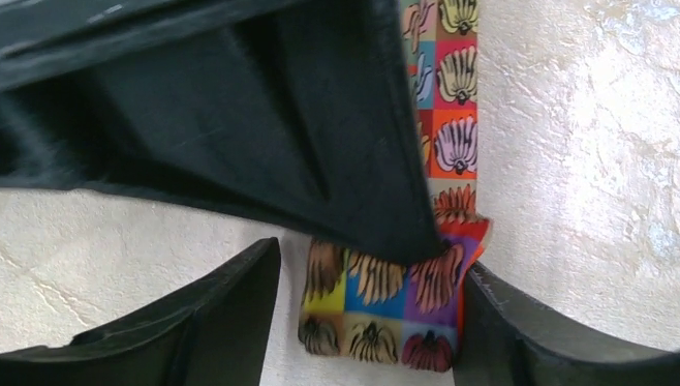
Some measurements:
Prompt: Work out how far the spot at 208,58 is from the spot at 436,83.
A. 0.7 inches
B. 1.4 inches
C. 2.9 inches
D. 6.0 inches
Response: C

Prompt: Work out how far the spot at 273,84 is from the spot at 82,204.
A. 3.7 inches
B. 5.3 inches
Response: B

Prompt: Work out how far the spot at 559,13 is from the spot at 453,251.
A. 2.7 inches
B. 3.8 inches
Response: B

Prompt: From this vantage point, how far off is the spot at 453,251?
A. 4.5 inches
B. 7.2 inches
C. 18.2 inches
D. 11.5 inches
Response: A

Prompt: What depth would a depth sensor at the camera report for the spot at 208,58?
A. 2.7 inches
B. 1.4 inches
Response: A

